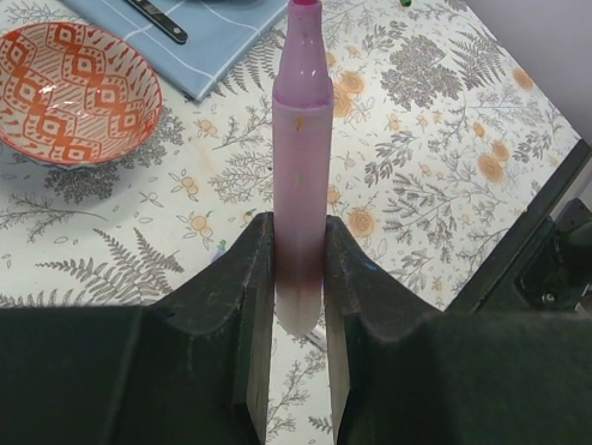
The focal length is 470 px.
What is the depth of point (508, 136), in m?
0.625
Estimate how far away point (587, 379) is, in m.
0.031
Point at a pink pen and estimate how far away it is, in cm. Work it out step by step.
Location: (303, 91)
Endpoints: (273, 155), (330, 155)
Size in pixels = 330 - 273 = 57 px
True size ≈ 1.3 cm
Distance = focal length * true size / size in pixels = 470 * 1.3 / 57 = 10.7 cm
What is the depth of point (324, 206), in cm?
12.3
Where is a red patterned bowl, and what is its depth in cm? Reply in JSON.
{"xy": [64, 91], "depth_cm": 36.3}
